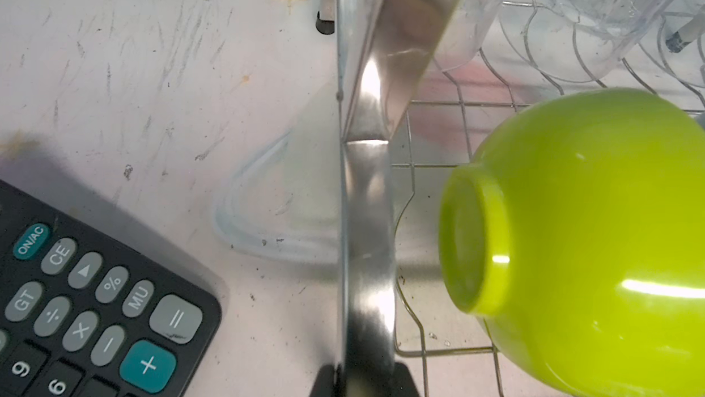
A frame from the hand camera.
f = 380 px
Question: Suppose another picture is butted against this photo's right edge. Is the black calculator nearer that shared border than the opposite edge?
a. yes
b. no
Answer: b

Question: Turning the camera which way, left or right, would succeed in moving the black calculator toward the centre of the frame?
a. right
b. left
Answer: b

